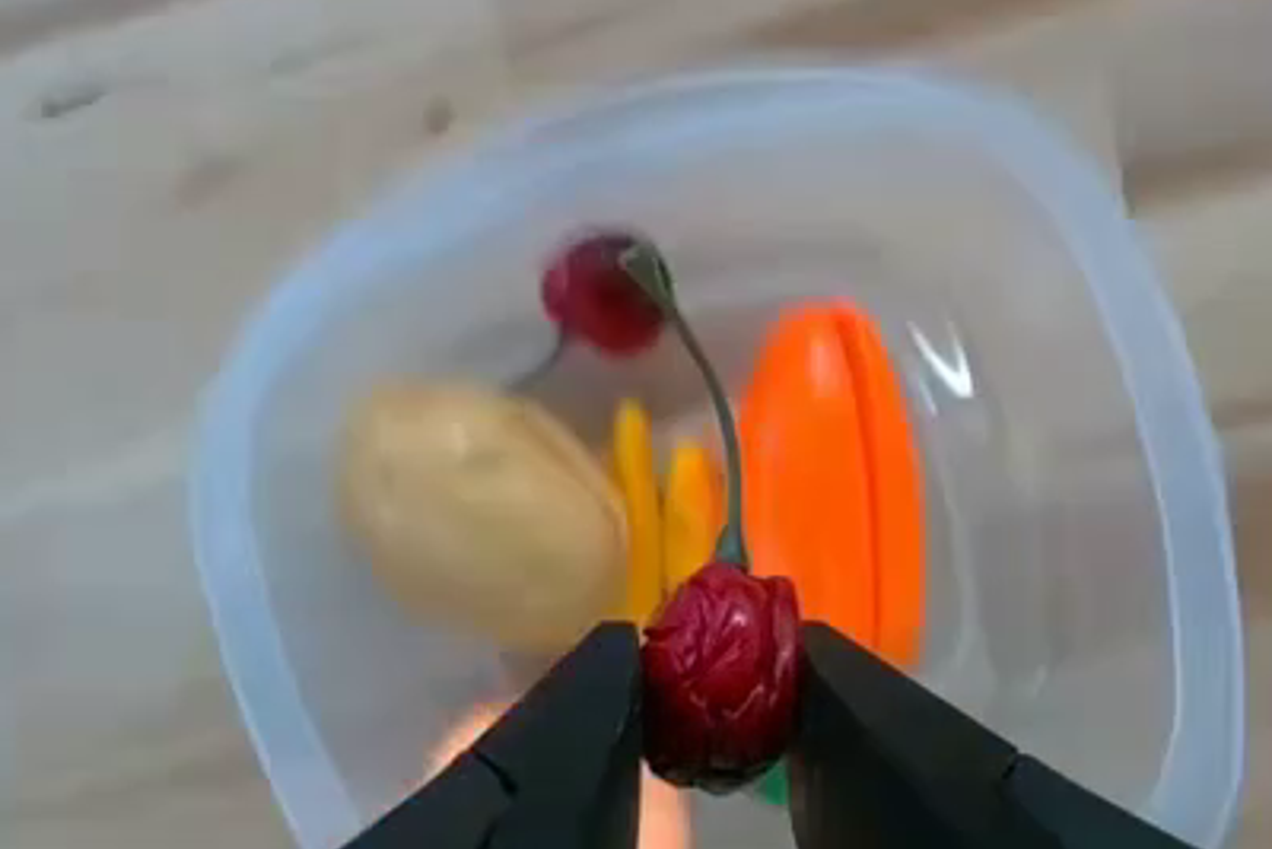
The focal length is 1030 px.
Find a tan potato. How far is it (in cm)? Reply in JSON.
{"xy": [475, 488], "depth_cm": 18.6}
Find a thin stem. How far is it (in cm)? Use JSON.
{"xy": [643, 265], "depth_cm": 20.5}
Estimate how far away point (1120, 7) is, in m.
0.200
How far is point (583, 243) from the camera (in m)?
0.207
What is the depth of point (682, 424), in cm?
21.7
